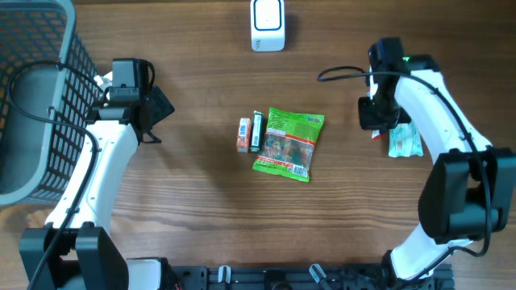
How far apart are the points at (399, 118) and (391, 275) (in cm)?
31.3
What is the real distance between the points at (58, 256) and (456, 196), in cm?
50.5
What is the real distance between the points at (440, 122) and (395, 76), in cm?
12.9
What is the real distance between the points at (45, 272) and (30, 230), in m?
0.051
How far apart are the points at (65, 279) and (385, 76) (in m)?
0.549
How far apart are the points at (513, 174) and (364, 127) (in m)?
0.355
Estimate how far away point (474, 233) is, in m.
0.479
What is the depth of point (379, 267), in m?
0.716
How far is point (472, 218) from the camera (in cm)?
46.8
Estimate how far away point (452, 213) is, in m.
0.462
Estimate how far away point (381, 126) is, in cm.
78.0
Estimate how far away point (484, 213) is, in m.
0.468
